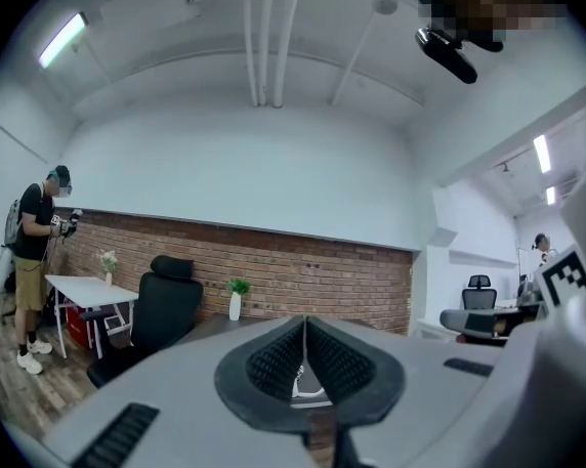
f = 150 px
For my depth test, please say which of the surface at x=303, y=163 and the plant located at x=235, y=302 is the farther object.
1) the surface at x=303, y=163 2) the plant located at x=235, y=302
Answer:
1
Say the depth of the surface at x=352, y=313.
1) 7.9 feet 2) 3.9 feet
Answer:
2
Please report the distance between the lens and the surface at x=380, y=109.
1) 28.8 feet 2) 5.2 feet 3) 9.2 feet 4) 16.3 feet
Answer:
2
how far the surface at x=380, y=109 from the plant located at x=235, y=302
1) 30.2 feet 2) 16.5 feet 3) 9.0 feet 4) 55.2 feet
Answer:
3
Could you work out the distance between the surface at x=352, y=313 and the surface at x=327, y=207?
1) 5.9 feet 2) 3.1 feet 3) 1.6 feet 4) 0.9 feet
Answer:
2
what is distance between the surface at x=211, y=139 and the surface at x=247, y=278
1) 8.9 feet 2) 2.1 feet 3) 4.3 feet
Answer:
3
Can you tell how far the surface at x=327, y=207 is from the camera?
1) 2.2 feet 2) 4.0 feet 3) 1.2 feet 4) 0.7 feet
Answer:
2
